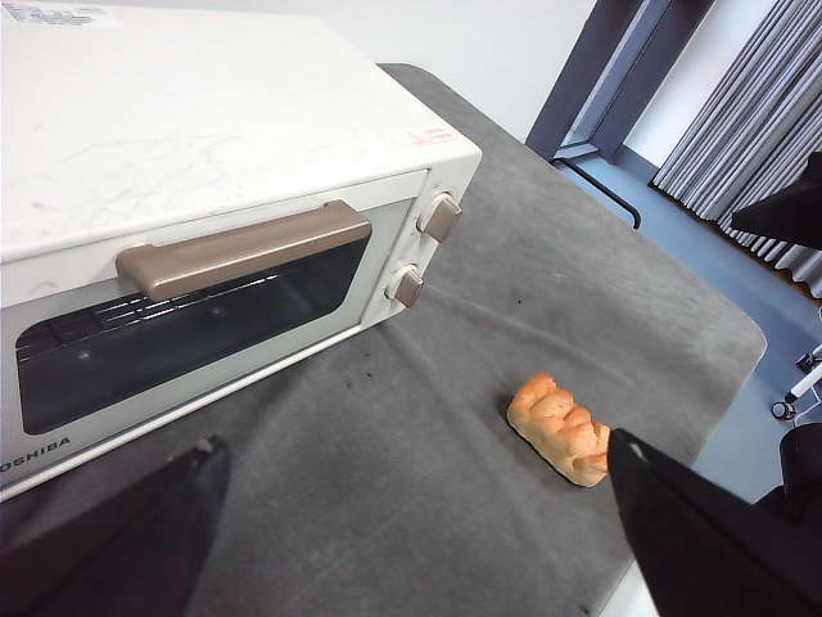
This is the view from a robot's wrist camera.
Query: For alignment with the bread @ (561, 428), what lateral step should the arm take? Answer in centimeters.
Result: right 12.2
Query: How far ahead along the tool axis is the bread @ (561, 428) from the TCP? Answer in centimeters.
Result: 33.5
